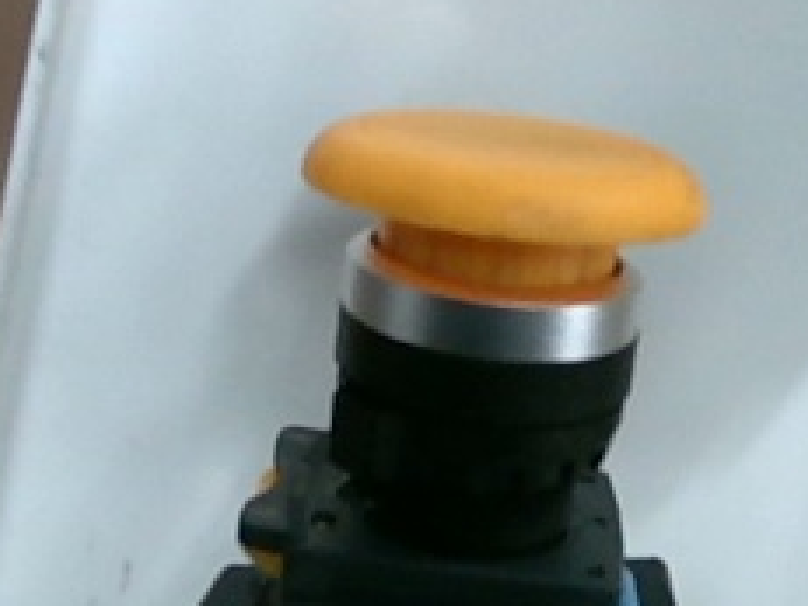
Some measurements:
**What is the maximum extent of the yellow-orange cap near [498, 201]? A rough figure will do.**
Roughly 0.04 metres

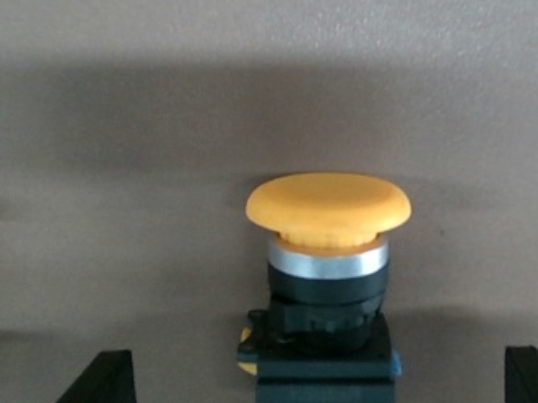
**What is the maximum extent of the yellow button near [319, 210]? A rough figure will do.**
Roughly 0.04 metres

